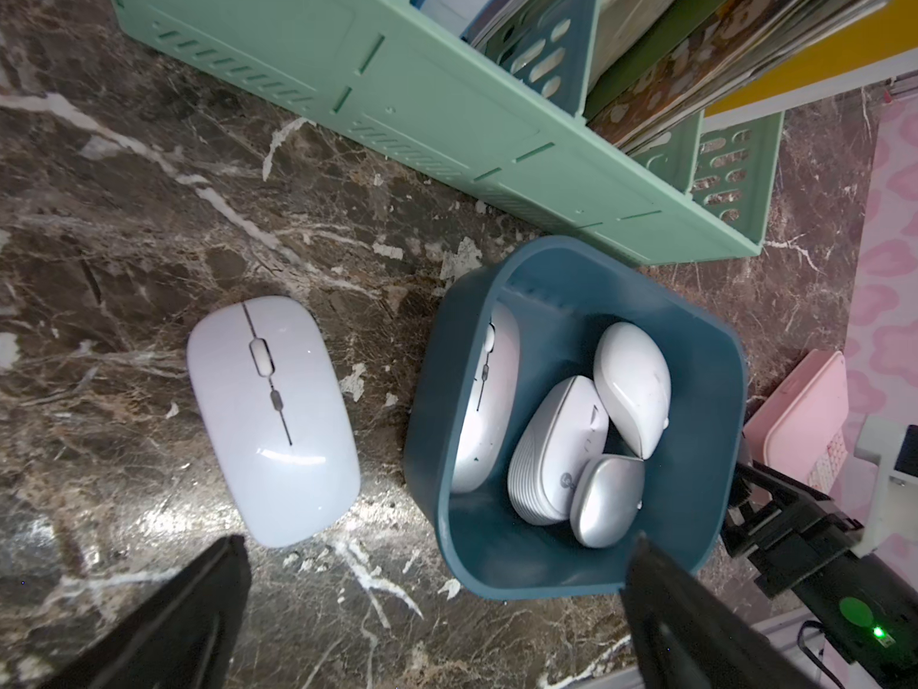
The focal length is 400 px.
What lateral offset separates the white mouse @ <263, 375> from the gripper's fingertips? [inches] left: 2.8
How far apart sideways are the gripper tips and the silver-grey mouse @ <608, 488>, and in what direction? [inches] right: 4.3
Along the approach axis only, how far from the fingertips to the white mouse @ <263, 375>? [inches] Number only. 3.2
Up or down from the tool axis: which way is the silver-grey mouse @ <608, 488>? down
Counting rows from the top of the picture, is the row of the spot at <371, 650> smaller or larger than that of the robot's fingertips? larger
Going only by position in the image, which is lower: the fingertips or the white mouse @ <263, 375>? the fingertips
